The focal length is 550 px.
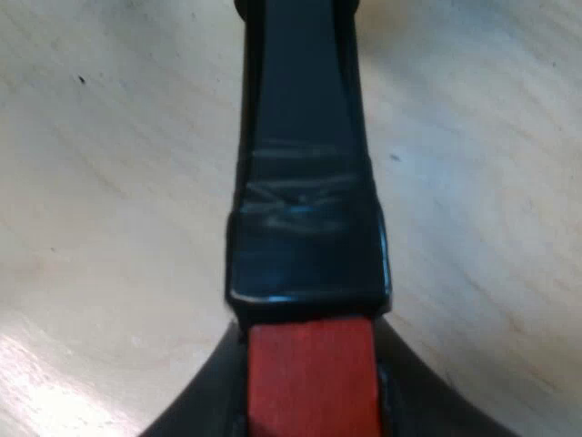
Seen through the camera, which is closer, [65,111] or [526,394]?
[526,394]

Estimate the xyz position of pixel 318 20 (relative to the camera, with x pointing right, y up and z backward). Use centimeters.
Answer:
(0.4, 3.8, -10.1)

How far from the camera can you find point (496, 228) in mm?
205

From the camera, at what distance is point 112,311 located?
0.652ft

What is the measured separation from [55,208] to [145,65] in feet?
0.23

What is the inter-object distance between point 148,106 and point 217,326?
9.4cm

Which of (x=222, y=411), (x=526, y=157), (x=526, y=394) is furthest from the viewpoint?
(x=526, y=157)

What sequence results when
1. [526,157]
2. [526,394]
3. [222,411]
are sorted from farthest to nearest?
1. [526,157]
2. [526,394]
3. [222,411]

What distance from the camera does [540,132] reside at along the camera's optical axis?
0.22 m

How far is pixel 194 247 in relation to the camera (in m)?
0.21

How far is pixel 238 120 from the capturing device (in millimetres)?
222

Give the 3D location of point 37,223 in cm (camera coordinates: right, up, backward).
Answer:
(-9.8, 0.2, -21.1)

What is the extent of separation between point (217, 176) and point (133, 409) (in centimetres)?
8.9

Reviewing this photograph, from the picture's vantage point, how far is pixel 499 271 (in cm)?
20.0

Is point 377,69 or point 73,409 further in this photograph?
point 377,69

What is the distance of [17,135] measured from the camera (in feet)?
0.73

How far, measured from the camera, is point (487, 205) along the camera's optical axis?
8.19 inches

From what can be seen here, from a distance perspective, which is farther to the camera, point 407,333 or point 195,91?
point 195,91

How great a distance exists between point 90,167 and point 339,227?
0.16m

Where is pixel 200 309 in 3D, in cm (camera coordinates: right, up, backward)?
(-3.5, -2.9, -19.8)

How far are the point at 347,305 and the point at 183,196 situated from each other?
14.1 centimetres

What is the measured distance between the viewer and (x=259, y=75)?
0.319ft
